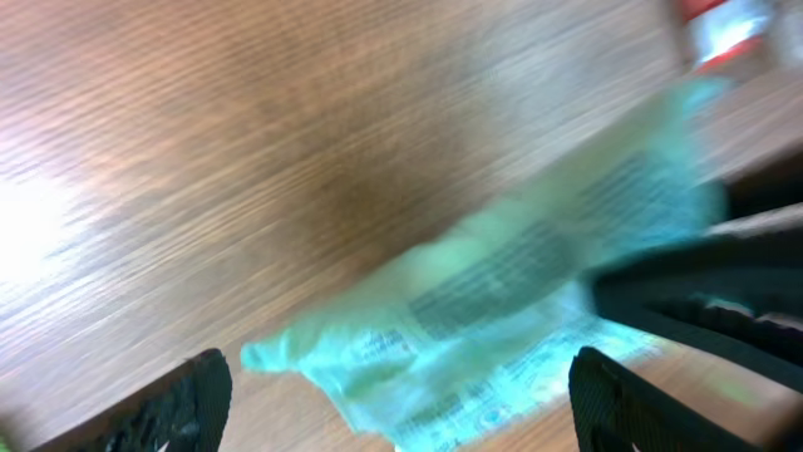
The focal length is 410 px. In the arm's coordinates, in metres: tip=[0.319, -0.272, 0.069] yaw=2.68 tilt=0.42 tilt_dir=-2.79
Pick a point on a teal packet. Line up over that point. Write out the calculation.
Teal packet: at (436, 350)
Going straight down, the gripper lands at: (389, 355)
Gap right in the picture: about 0.013 m
Gap up in the picture: about -0.002 m
Picture right, in the arm's axes = (cos(yaw), sin(yaw)) = (cos(2.68), sin(2.68)) = (-0.895, 0.445)
Picture up, in the arm's axes = (-sin(yaw), cos(yaw)) = (-0.445, -0.895)
Move = gap right * picture right + gap up * picture up = 0.013 * (-0.895, 0.445) + (-0.002) * (-0.445, -0.895) = (-0.011, 0.008) m
Target = tip + move = (0.319, -0.272) + (-0.011, 0.008) = (0.308, -0.264) m
Distance to move = sqrt((-0.011)^2 + 0.008^2) = 0.014 m
Lined up before the move (within 0.02 m)? 0.014 < 0.02, so yes
